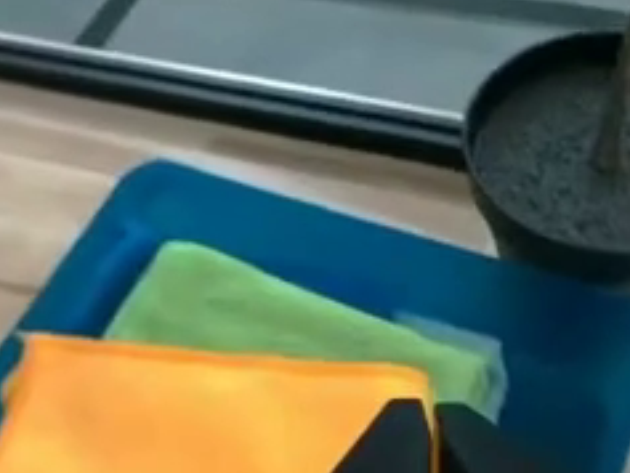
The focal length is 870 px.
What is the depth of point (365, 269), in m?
0.39
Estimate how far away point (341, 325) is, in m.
0.36
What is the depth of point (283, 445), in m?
0.31
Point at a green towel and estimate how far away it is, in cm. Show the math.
Location: (277, 320)
Edges: (133, 287), (500, 363)
Apparent span = √((500 - 133)² + (363 - 287)²) = 375 px
Actual span ≈ 16.0 cm
Depth = focal length × actual span / apparent span = 870 × 16.0 / 375 = 37.1 cm
